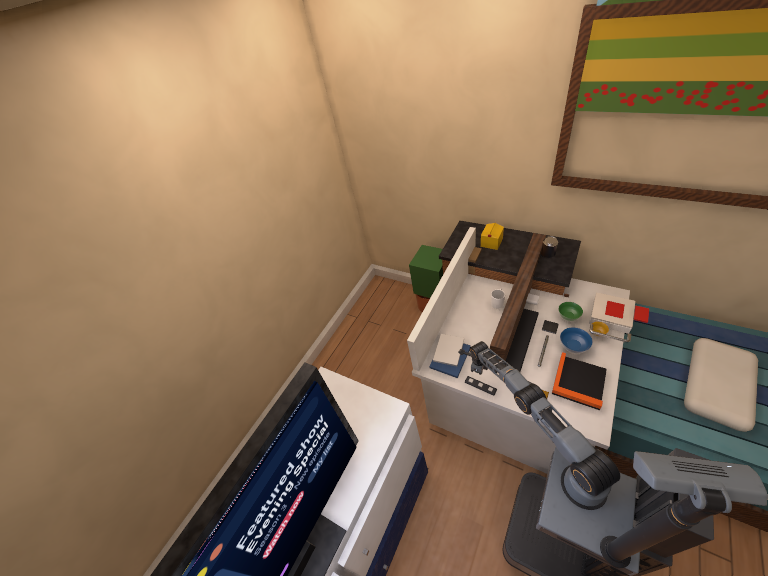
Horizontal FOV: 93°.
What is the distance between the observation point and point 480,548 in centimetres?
209.3

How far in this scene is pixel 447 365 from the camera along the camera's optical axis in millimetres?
2050

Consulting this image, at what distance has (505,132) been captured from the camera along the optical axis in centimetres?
218.1

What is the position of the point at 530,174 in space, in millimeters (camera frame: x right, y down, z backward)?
(923, -715, -2292)

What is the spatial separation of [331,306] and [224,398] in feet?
3.925

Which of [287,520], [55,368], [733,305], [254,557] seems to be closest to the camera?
[254,557]

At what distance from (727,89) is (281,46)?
223.1 cm

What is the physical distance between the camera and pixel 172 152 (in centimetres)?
174.9

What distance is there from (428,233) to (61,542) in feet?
9.441

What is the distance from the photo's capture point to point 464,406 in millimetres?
2125

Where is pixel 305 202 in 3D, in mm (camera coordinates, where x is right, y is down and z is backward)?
(-574, -625, -2659)

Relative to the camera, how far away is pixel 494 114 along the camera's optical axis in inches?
84.16

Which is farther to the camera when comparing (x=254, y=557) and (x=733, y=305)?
(x=733, y=305)

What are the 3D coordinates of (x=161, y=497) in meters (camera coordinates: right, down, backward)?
(-1.333, 1.255, -2.178)

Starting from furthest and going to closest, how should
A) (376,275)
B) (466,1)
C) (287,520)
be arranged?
(376,275), (466,1), (287,520)

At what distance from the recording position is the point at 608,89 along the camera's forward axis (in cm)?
174.3

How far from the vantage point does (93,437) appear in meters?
1.749

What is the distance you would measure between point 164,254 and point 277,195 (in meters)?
0.826

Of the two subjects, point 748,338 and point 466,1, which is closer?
point 466,1

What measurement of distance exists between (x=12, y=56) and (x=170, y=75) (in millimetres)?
552

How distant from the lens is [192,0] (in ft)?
5.457

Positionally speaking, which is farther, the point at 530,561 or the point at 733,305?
the point at 733,305

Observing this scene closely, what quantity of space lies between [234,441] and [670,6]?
3355mm
